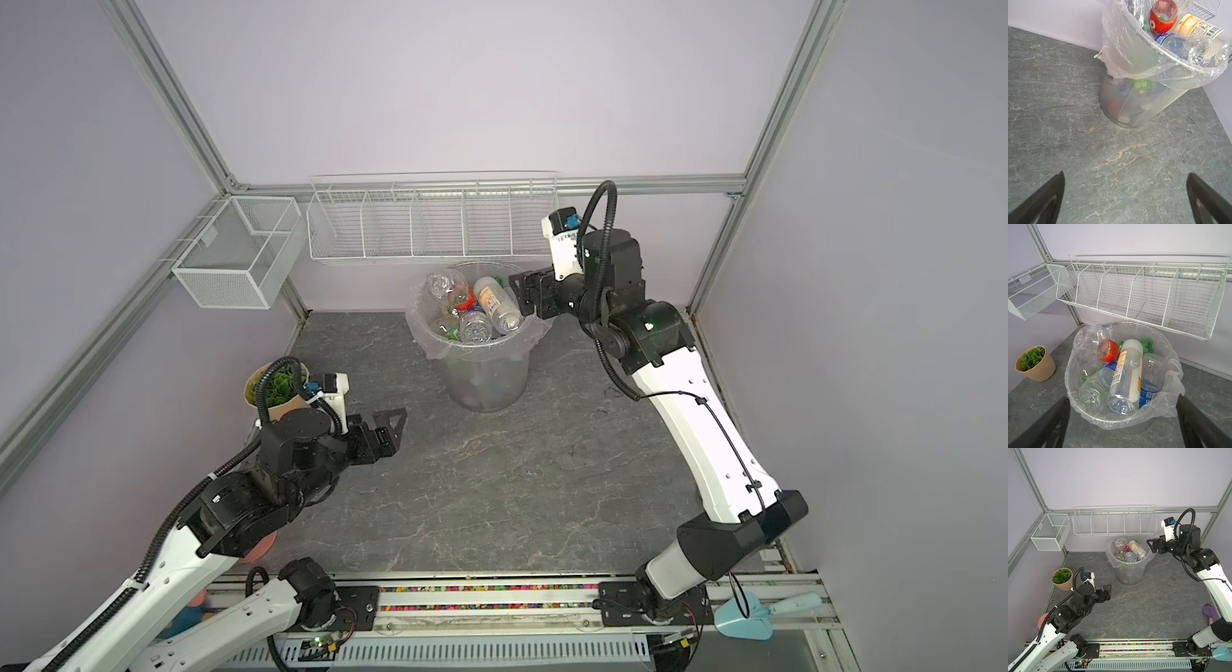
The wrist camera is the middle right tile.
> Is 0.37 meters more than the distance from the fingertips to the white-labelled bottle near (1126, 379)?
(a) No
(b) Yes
b
